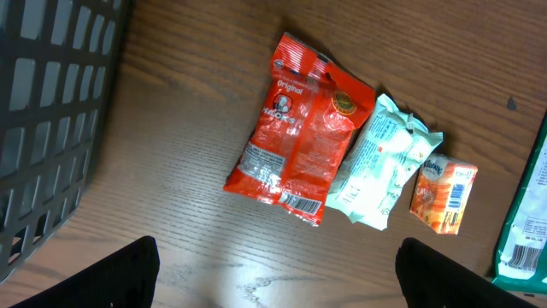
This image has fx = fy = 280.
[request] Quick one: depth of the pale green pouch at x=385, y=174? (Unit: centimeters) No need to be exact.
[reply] about 29cm
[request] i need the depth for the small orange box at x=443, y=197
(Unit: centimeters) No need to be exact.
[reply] about 28cm
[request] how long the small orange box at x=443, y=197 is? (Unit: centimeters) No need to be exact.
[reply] about 7cm
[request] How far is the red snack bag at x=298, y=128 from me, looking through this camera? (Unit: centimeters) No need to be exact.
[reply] about 26cm
